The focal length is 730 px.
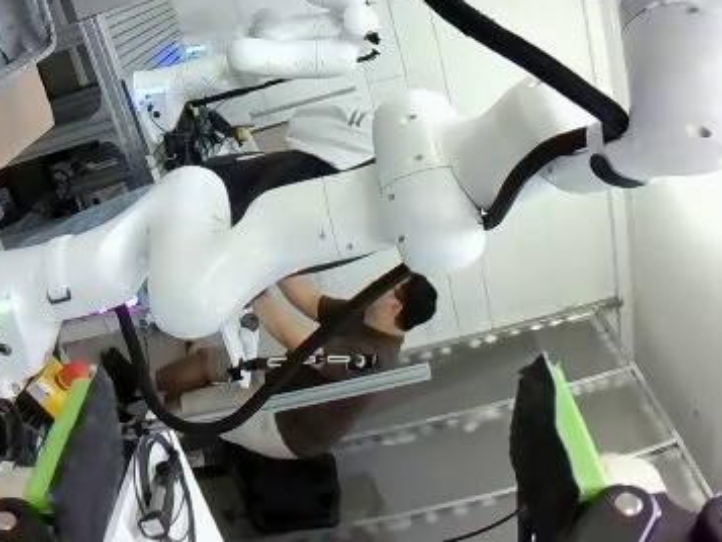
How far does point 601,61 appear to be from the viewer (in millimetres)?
3557

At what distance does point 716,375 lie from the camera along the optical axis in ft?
9.59

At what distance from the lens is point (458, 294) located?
162.34 inches

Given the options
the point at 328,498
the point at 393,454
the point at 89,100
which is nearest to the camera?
the point at 89,100

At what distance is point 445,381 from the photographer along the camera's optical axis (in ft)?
13.05

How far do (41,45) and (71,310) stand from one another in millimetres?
365

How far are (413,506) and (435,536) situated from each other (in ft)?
0.69

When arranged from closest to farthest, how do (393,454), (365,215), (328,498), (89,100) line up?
(365,215) < (89,100) < (328,498) < (393,454)

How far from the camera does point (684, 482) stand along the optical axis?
3.06 meters

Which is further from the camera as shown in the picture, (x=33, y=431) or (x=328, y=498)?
(x=328, y=498)

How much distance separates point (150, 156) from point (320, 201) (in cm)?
127.1

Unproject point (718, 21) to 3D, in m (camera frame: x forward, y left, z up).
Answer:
(0.431, -0.244, 0.159)

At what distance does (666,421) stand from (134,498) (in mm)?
2976

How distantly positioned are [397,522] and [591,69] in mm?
2447

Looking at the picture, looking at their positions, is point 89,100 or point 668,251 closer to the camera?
point 89,100

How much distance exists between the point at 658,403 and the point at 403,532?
1.46 metres

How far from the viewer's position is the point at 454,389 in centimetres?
391.6

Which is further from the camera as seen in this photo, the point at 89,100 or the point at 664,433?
the point at 664,433

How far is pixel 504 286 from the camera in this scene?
412.0cm

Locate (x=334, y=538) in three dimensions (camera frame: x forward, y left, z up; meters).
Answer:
(3.210, 0.096, -1.228)

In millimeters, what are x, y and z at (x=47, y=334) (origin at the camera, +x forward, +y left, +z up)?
(953, 432, -95)

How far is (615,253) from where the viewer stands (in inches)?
159.30

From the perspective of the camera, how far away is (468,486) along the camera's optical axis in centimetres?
333.0
